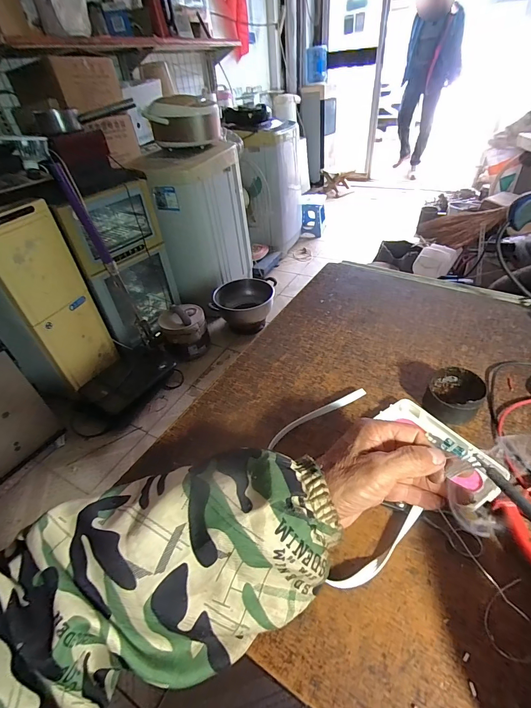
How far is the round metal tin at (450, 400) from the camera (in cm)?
39.7
